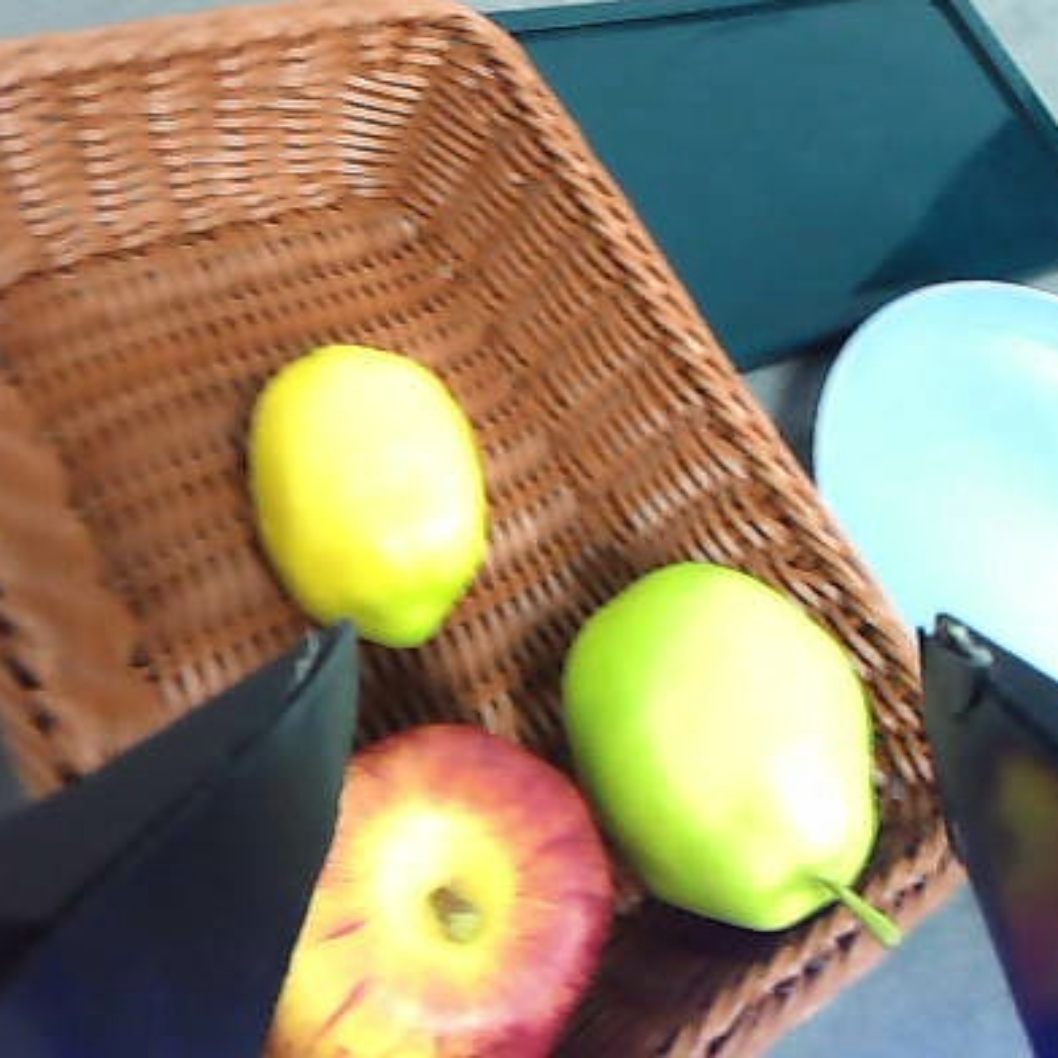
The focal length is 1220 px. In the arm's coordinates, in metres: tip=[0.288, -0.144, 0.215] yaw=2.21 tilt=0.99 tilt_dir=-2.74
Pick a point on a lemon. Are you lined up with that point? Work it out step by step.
Lemon: pixel (368, 479)
Spot straight below the gripper: (363, 979)
Offset right in the picture ≈ -0.020 m
Offset up in the picture ≈ 0.096 m
Picture right, in the arm's axes = (cos(yaw), sin(yaw)) = (cos(2.21), sin(2.21)) = (-0.597, 0.803)
Picture up, in the arm's axes = (-sin(yaw), cos(yaw)) = (-0.803, -0.597)
Move = offset right · picture right + offset up · picture up = -0.020 · (-0.597, 0.803) + 0.096 · (-0.803, -0.597) = (-0.065, -0.073) m
Target = tip + move = (0.288, -0.144) + (-0.065, -0.073) = (0.223, -0.217) m
Distance to move = √((-0.065)² + (-0.073)²) = 0.098 m
Lined up (within 0.02 m)? 0.098 ≥ 0.02, so no
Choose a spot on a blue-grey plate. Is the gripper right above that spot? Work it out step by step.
Blue-grey plate: pixel (1035, 479)
Spot straight below the gripper: (363, 979)
Offset right in the picture ≈ 0.226 m
Offset up in the picture ≈ 0.180 m
Picture right, in the arm's axes = (cos(yaw), sin(yaw)) = (cos(2.21), sin(2.21)) = (-0.597, 0.803)
Picture up, in the arm's axes = (-sin(yaw), cos(yaw)) = (-0.803, -0.597)
Move = offset right · picture right + offset up · picture up = 0.226 · (-0.597, 0.803) + 0.180 · (-0.803, -0.597) = (-0.279, 0.074) m
Target = tip + move = (0.288, -0.144) + (-0.279, 0.074) = (0.009, -0.070) m
Distance to move = √((-0.279)² + 0.074²) = 0.289 m
Lined up (within 0.02 m)? 0.289 ≥ 0.02, so no
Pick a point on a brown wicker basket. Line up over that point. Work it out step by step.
Brown wicker basket: pixel (68, 236)
Spot straight below the gripper: (363, 979)
Offset right in the picture ≈ -0.107 m
Offset up in the picture ≈ 0.182 m
Picture right, in the arm's axes = (cos(yaw), sin(yaw)) = (cos(2.21), sin(2.21)) = (-0.597, 0.803)
Picture up, in the arm's axes = (-sin(yaw), cos(yaw)) = (-0.803, -0.597)
Move = offset right · picture right + offset up · picture up = -0.107 · (-0.597, 0.803) + 0.182 · (-0.803, -0.597) = (-0.082, -0.195) m
Target = tip + move = (0.288, -0.144) + (-0.082, -0.195) = (0.206, -0.339) m
Distance to move = √((-0.082)² + (-0.195)²) = 0.212 m
Lined up before moving (within 0.02 m)? 0.212 ≥ 0.02, so no
